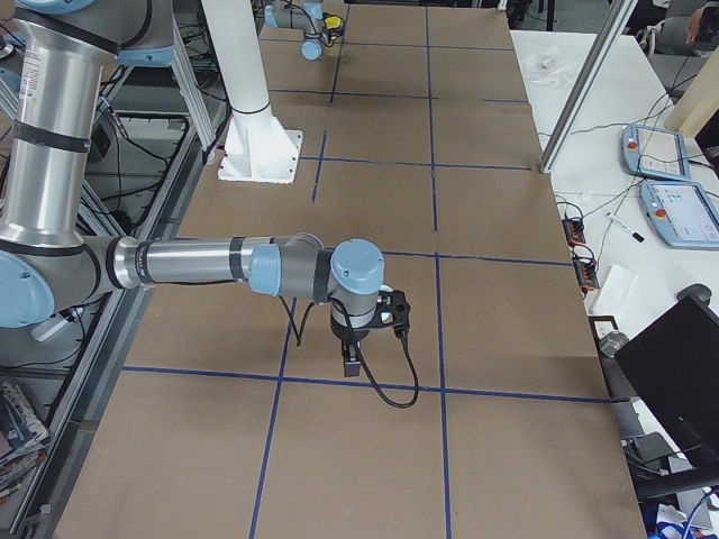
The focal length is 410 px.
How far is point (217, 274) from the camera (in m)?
0.723
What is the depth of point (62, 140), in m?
0.558
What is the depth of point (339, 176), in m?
1.438
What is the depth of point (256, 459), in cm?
91.9
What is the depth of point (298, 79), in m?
1.776
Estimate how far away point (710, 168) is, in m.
1.628
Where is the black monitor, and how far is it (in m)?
(675, 362), 0.821 m
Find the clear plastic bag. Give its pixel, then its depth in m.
(548, 70), 1.952 m
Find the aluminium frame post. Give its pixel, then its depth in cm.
(617, 20), 101.7 cm
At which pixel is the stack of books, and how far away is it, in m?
(24, 436), 1.525 m
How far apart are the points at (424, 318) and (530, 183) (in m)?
0.655
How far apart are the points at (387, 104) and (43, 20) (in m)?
1.324
